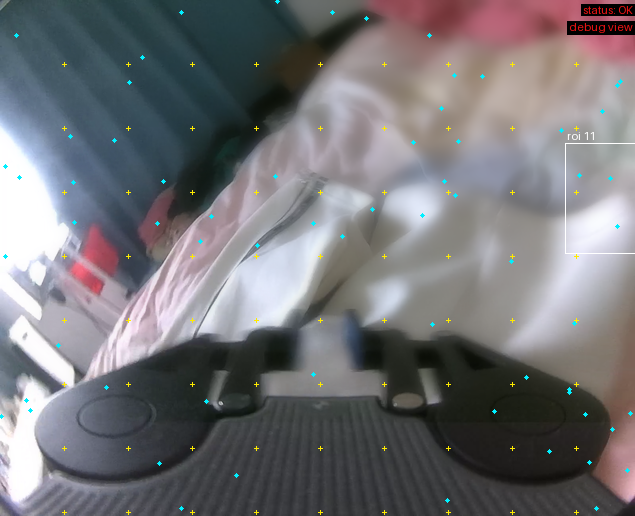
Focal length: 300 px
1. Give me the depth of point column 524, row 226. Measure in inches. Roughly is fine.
about 7 inches
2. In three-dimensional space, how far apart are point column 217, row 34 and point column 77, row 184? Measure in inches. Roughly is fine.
about 45 inches
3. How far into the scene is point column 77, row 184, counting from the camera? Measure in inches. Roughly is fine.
about 43 inches
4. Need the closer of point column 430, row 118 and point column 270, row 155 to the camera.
point column 430, row 118
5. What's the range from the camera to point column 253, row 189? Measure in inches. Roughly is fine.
about 18 inches
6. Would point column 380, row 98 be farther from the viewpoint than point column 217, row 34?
no
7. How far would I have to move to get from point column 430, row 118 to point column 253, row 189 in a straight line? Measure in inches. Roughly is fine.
about 12 inches
